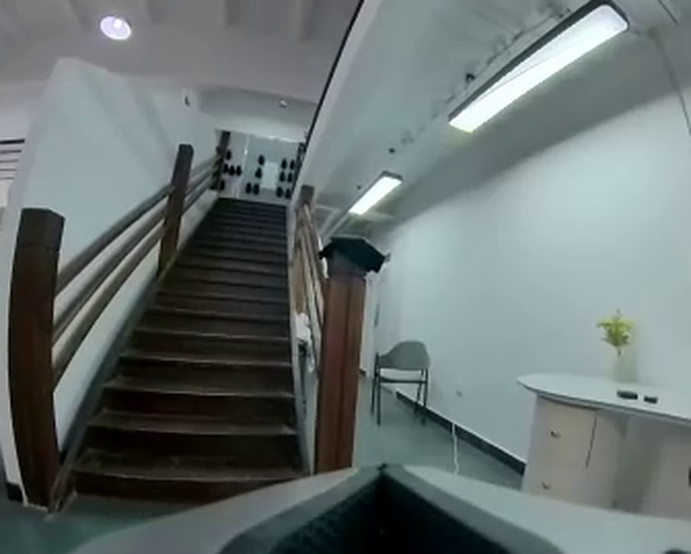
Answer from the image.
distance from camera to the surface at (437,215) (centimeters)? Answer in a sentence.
The z-distance from the camera to the surface at (437,215) is 320.7 cm.

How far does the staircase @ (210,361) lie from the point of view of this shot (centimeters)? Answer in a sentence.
Relative to the camera, the staircase @ (210,361) sits at a depth of 189.5 cm.

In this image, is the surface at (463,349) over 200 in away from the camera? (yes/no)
No.

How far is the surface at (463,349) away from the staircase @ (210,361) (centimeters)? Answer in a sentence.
Measured point to point, the surface at (463,349) and the staircase @ (210,361) are 194.1 cm apart.

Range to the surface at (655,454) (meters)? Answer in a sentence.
From the viewpoint of this photo, the surface at (655,454) is 0.840 m away.

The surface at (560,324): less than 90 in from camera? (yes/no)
Yes.

